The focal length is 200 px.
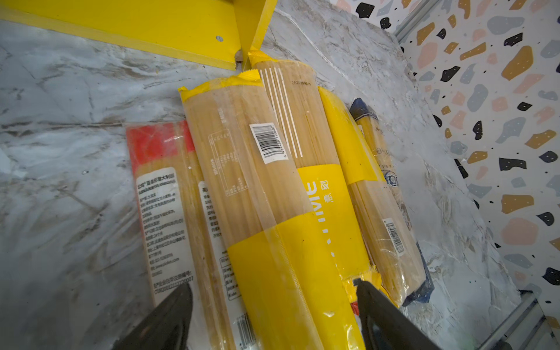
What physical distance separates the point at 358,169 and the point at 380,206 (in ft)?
0.154

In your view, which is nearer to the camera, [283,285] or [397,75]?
[283,285]

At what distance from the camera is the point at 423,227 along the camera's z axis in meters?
0.342

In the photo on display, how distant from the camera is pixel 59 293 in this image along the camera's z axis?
0.137 metres

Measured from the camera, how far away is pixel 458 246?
1.214 ft

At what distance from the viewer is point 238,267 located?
0.478 ft

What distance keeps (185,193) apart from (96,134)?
101 millimetres

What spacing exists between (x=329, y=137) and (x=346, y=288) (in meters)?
0.146

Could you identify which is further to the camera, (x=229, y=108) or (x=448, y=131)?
(x=448, y=131)

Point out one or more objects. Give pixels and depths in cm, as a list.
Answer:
- yellow-banded bag [254, 187]: 15.3 cm
- red pack [160, 187]: 16.4 cm
- PASTATIME bag [321, 194]: 19.6 cm

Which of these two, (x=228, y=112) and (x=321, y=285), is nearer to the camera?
(x=321, y=285)

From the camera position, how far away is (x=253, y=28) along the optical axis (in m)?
0.237

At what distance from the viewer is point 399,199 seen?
11.09 inches

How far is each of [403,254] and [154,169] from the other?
262mm

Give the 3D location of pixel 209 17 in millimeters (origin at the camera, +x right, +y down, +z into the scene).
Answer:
(-92, -214, 272)

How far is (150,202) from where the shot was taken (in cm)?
16.1

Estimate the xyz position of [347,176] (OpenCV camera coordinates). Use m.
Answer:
(0.085, -0.008, 0.236)

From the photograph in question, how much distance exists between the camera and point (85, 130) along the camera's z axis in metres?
0.176
